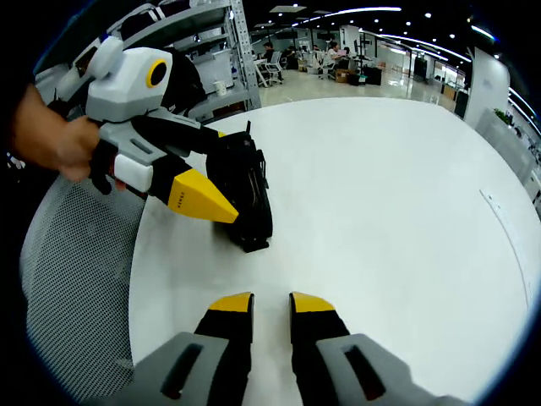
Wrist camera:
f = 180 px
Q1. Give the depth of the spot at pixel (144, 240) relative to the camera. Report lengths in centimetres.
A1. 20 centimetres

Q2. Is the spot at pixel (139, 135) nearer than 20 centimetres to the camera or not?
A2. yes

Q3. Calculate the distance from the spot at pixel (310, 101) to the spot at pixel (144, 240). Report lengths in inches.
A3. 19 inches

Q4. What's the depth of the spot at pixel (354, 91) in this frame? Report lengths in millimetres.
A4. 2778 millimetres

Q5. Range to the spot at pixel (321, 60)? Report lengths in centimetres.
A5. 338 centimetres

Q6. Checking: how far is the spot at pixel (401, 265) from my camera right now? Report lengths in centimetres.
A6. 13 centimetres

